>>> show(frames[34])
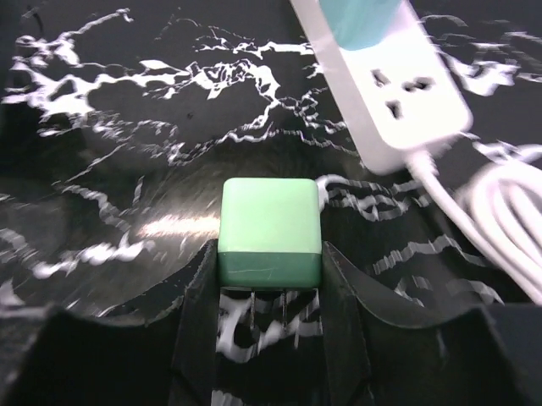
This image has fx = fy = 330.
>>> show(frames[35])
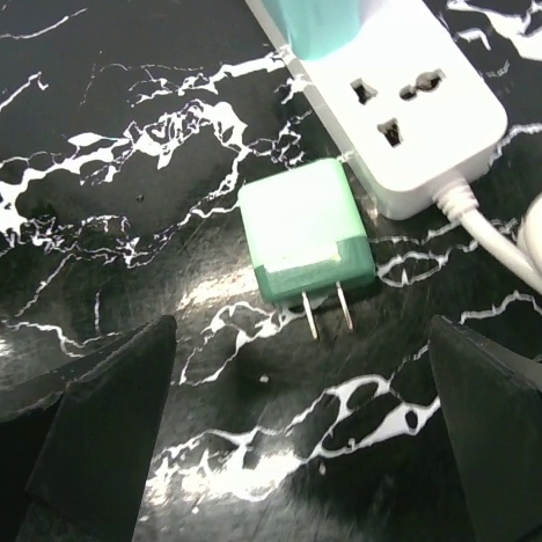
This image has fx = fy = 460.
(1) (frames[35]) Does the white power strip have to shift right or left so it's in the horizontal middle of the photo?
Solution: Left.
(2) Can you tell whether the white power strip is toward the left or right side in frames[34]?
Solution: Right.
